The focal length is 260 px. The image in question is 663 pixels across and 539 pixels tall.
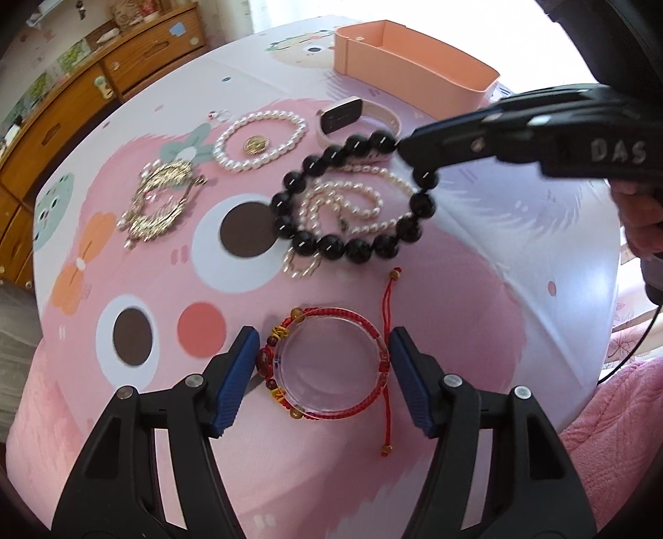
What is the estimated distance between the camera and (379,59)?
189 millimetres

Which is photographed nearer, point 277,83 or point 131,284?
point 131,284

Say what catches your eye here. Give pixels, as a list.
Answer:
- pearl necklace (352,199)

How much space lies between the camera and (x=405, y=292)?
0.144 m

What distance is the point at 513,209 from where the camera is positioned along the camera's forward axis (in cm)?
16.8

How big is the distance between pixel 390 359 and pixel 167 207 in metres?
0.185

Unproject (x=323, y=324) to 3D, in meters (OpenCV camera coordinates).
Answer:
(-0.001, 0.036, 0.137)

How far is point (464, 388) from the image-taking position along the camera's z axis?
6.8cm

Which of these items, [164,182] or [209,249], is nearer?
[209,249]

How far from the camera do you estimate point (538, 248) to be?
15.5 cm

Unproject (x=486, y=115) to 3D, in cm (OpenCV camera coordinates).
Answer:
(6.6, -5.9, 7.6)

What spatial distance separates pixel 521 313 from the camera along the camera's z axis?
13.7 centimetres

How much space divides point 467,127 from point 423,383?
0.100 metres

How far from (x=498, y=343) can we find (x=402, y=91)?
9.33 inches

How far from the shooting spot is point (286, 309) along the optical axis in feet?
0.462

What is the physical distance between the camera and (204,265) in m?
0.150

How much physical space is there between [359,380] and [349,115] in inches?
7.63

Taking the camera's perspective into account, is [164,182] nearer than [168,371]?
No
